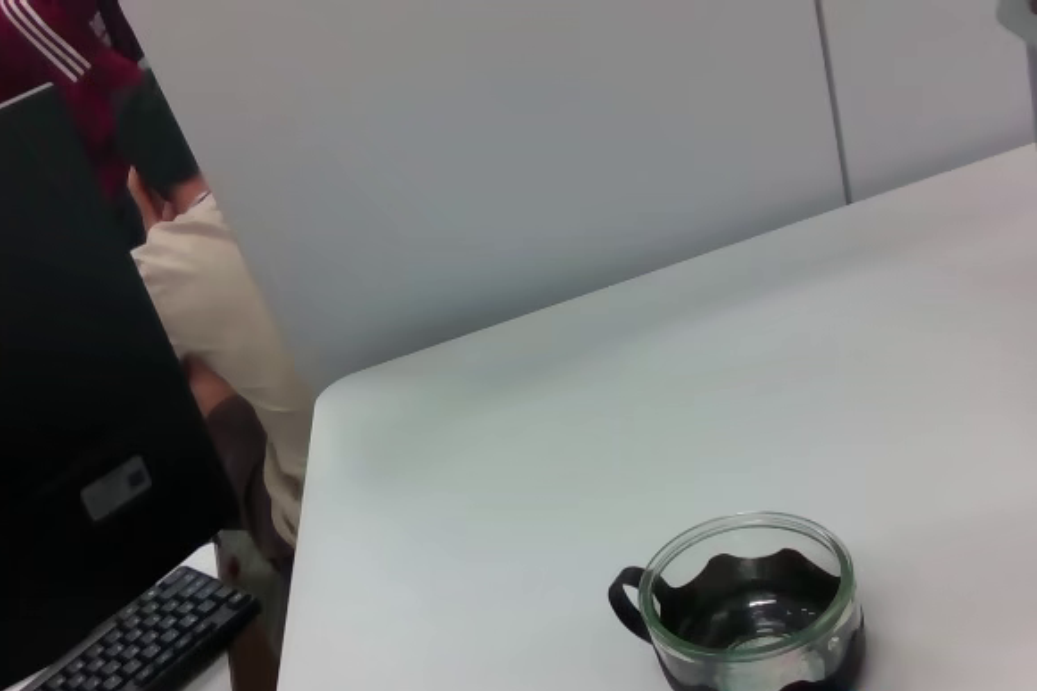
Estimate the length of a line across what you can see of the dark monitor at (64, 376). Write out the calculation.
Real span ≈ 38.1 cm
Opposite edges: (64, 106), (64, 652)
Span in the image = 652 - 106 = 546 px
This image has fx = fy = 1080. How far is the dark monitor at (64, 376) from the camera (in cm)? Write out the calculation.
Distance from the camera = focal length · real span / span in the image = 1080 · 38.1 / 546 = 75.4 cm
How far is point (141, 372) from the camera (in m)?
0.750
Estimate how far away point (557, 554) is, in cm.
50.6
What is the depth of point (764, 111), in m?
0.678
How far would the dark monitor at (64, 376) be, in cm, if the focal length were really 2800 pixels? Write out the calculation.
Distance from the camera = focal length · real span / span in the image = 2800 · 38.1 / 546 = 195.4 cm
